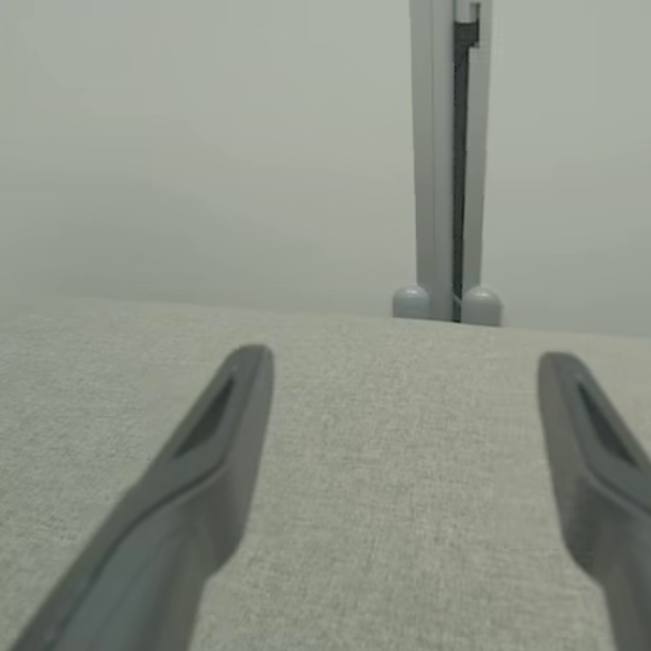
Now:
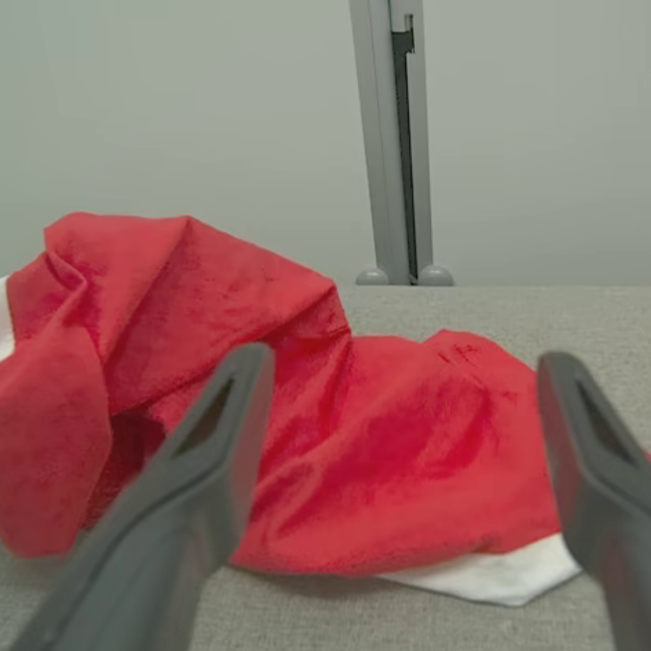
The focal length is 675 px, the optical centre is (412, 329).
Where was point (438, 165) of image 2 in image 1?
[496, 175]
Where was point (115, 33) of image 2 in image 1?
[146, 8]
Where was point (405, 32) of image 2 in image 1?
[470, 23]
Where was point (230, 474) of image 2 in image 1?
on the gripper
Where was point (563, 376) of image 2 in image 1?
on the gripper
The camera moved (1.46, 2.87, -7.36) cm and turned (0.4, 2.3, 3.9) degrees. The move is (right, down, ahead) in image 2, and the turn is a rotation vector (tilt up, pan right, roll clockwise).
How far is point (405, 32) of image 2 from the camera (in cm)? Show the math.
Same point in image 1: (470, 23)
Lens distortion: small
Corrected for the turn = (470, 23) rotated by (-0.4, -2.3, -3.9) degrees = (422, 27)
Disparity in x = 422 − 405 = 17 px
Pixels from centre = 422 − 412 = 10 px
Depth = (focal length × move right − pixels from centre × move ahead) / disparity = (675 × 1.46 − 10 × (-7.36)) / 17 = (985.5 − (-73.6)) / 17 = 1059.1 / 17 = 62.3 cm
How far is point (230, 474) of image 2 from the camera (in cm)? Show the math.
Same point in image 1: it moves with the camera, so can't triangulate
Estimated depth ≈ 8.3 cm
